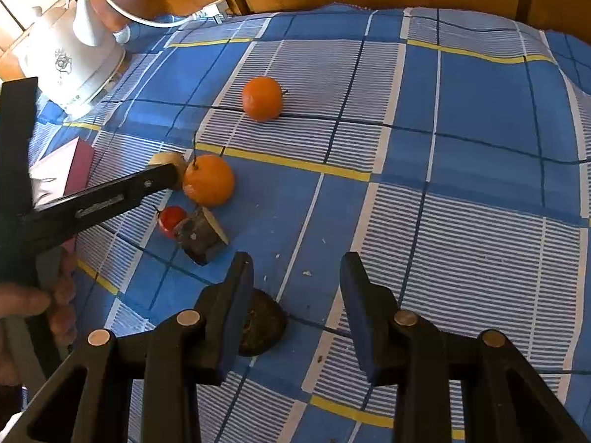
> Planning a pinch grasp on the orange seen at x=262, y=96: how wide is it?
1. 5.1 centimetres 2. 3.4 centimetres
2.
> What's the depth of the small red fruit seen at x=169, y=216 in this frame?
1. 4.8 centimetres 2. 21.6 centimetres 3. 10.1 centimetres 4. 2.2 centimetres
2.
